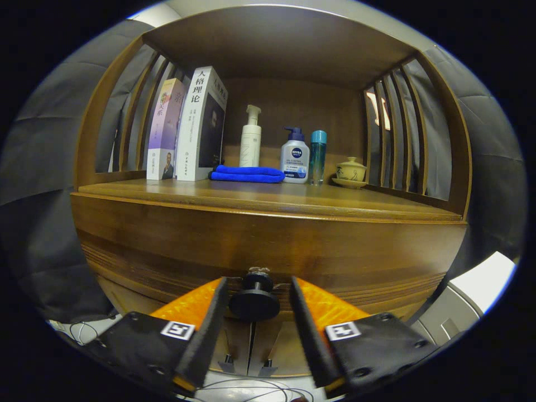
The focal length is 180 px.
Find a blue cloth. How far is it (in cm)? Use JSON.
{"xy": [248, 174], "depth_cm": 32.5}
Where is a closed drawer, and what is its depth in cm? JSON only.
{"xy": [259, 251], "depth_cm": 14.7}
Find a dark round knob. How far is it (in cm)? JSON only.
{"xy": [254, 301], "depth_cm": 11.6}
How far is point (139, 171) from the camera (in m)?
0.299
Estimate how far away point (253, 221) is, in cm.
14.3
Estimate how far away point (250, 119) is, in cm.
36.5
